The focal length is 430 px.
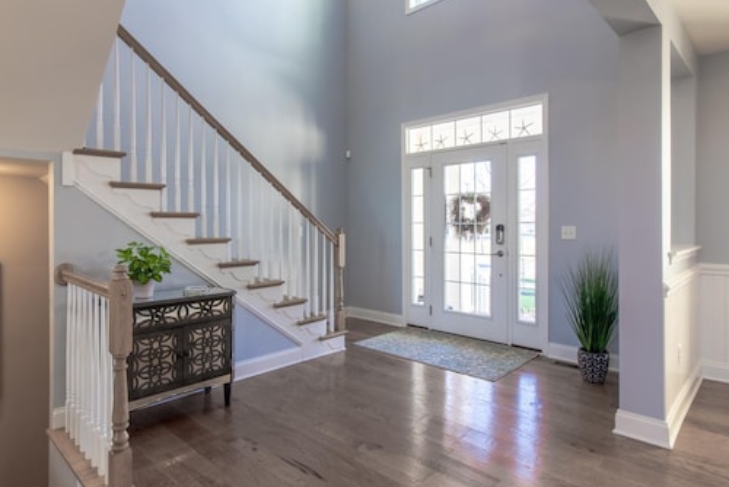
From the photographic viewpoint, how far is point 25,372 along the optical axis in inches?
127

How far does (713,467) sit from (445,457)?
1349 millimetres

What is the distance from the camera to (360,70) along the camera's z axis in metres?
5.68

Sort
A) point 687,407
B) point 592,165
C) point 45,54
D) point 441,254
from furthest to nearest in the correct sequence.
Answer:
point 441,254, point 592,165, point 687,407, point 45,54

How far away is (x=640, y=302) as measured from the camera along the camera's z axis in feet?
8.46

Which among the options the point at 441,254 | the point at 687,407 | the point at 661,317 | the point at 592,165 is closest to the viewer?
the point at 661,317

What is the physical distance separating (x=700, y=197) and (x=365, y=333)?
3.36m

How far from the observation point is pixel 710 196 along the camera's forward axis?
3535mm

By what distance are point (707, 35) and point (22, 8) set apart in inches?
164

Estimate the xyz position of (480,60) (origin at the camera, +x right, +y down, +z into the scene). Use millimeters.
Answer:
(1202, -1907, 4497)

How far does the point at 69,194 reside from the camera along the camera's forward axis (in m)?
2.61

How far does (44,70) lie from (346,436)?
255 cm

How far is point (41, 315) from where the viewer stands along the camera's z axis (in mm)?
3266

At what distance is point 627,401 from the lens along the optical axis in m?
2.63

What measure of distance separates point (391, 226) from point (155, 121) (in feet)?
9.31

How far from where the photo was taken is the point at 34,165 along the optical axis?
2.70 meters

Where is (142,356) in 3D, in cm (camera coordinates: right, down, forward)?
(-139, 70, 267)

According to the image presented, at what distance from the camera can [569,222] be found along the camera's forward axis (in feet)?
13.1

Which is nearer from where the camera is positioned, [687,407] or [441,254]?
[687,407]

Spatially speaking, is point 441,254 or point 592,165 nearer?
point 592,165

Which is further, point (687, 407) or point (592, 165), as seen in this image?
point (592, 165)

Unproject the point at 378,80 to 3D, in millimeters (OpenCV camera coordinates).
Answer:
(173, -2073, 5470)

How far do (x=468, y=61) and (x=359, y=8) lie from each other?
2037 millimetres
